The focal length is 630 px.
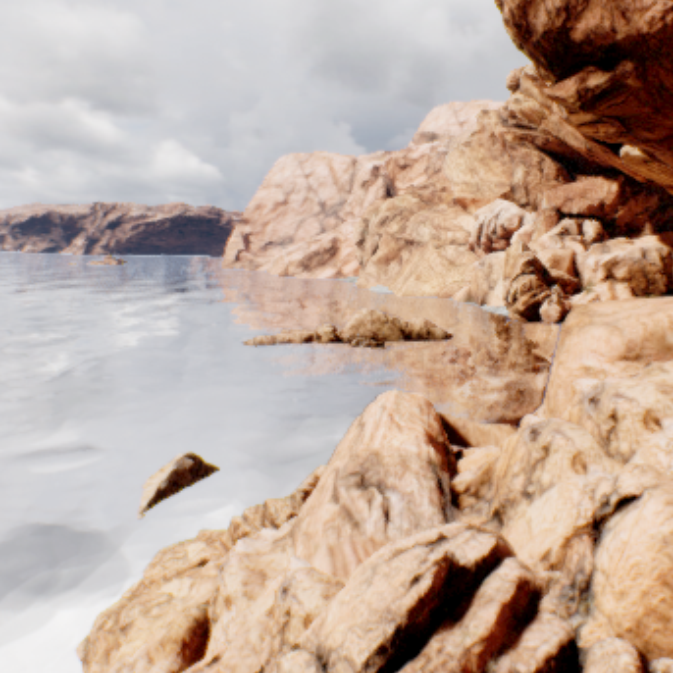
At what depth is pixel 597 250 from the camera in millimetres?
68451

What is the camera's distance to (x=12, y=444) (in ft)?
96.1

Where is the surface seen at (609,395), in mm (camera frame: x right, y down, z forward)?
(4403, 925, 9819)

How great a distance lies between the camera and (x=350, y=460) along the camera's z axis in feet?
38.2

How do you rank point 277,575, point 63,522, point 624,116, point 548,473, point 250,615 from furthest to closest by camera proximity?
point 624,116 > point 63,522 > point 277,575 > point 250,615 > point 548,473

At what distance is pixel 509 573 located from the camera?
8527mm

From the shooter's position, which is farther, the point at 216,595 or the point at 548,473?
the point at 216,595

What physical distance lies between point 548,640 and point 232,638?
16.5 feet

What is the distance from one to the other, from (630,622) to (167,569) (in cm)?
1013

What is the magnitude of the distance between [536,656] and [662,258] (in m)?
65.4

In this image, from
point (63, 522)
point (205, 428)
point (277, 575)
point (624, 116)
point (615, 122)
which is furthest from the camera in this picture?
point (615, 122)

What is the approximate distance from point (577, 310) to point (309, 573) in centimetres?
729

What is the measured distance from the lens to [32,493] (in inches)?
957

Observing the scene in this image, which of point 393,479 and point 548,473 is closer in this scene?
point 548,473

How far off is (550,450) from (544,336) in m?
47.8

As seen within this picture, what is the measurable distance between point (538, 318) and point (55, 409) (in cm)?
4602

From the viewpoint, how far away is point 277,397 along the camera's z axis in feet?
118

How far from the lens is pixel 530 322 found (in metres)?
63.4

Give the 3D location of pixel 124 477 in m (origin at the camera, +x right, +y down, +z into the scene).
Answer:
(-7.59, 4.97, 25.44)

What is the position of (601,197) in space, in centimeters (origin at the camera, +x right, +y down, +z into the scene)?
(3197, -1674, 7059)

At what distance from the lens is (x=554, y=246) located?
69.5 m

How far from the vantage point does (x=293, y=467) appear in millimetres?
25914

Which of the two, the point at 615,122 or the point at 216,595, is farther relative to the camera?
the point at 615,122
